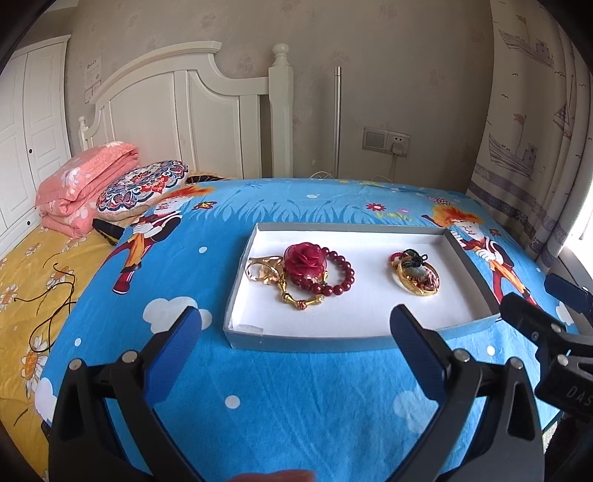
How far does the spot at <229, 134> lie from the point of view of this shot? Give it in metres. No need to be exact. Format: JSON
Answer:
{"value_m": 0.81}
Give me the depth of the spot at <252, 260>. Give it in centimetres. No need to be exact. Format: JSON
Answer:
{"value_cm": 25}
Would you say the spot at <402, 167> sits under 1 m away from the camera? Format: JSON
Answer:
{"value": true}
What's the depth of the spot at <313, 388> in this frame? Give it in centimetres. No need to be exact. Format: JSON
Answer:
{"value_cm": 16}
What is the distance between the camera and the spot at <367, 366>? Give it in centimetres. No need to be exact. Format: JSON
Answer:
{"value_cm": 18}
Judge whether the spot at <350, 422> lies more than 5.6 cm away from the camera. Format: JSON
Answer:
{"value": true}
